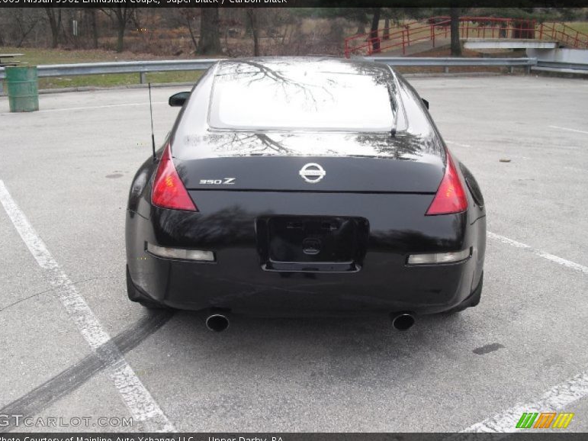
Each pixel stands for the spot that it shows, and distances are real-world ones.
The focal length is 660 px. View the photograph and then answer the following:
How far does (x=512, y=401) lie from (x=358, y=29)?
44521 millimetres

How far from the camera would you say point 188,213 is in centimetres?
310

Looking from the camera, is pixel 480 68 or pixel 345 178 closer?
pixel 345 178

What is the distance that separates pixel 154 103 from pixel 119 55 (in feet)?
72.4

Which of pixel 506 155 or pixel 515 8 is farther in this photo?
pixel 515 8

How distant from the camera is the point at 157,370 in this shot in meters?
3.34

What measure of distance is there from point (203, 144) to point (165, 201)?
15.3 inches

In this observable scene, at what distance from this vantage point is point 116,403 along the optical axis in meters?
3.03

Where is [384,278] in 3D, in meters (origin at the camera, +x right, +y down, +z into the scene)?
(0.42, 0.27, 3.09)

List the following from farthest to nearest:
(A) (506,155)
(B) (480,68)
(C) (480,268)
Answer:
(B) (480,68) > (A) (506,155) > (C) (480,268)

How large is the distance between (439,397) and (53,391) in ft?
5.98

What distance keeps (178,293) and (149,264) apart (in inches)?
9.0

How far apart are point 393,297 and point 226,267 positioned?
0.80 m

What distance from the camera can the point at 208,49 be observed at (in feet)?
110

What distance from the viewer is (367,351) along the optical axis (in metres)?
3.59

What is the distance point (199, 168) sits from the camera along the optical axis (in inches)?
125

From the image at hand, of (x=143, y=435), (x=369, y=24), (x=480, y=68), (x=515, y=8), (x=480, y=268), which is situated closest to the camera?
(x=143, y=435)

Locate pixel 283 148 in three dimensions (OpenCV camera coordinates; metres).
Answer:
(-0.05, -0.36, 3.29)

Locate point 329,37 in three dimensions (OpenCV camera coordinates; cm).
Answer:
(212, -1107, 3994)

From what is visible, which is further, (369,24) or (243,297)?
(369,24)

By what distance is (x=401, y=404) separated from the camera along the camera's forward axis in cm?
306

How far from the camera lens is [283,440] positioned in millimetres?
2780

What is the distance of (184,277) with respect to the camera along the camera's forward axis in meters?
3.14
